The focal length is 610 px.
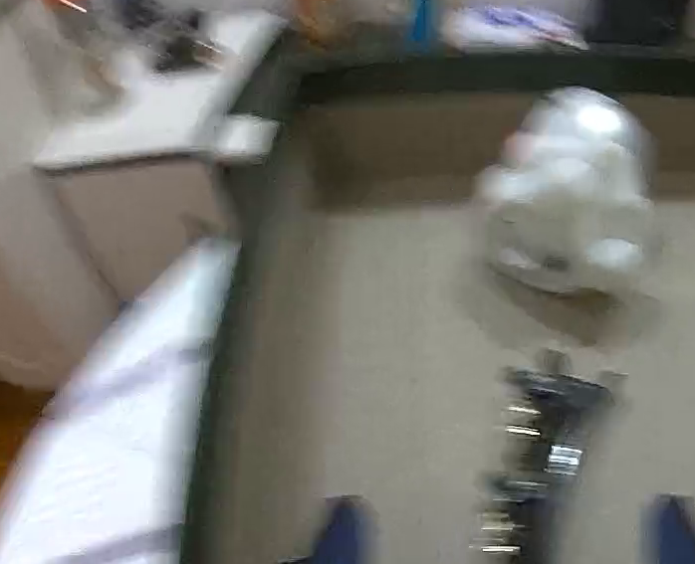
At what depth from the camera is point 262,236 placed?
0.17 m

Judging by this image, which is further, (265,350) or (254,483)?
(265,350)

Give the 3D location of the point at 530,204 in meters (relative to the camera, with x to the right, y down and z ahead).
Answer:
(0.050, -0.022, 0.164)

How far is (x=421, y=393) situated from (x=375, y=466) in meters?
0.03

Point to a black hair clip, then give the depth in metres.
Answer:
(528, 533), 0.136 metres

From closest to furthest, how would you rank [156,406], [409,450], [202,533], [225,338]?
[202,533] → [225,338] → [409,450] → [156,406]

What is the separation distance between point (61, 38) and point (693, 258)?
0.91 metres

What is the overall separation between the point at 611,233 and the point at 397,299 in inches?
2.81

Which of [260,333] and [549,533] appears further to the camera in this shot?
[260,333]

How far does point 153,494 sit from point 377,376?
78mm

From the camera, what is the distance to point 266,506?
150 millimetres

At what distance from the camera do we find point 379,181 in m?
0.23

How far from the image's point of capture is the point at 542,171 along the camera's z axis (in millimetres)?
160

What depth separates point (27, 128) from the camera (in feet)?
2.77

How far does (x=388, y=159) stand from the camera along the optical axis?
0.22 metres

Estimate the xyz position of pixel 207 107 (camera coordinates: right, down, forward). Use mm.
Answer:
(-209, -249, 848)

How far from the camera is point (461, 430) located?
0.17 m

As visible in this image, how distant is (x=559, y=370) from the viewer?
0.555 feet
